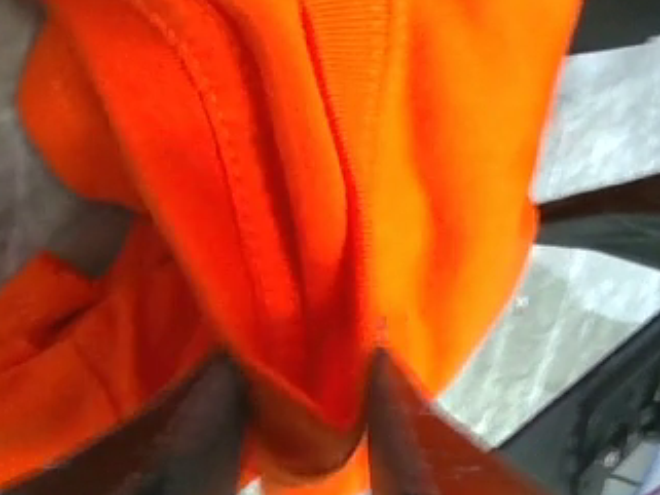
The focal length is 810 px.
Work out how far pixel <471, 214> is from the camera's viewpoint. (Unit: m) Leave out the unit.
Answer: 0.169
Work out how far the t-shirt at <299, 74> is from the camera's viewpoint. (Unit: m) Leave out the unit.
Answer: 0.131
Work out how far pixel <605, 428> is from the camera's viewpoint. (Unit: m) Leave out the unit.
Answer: 0.451
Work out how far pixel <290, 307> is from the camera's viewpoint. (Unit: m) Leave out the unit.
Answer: 0.137
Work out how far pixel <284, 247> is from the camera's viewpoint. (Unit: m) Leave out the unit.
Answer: 0.136
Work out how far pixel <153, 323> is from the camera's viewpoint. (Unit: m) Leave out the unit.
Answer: 0.168
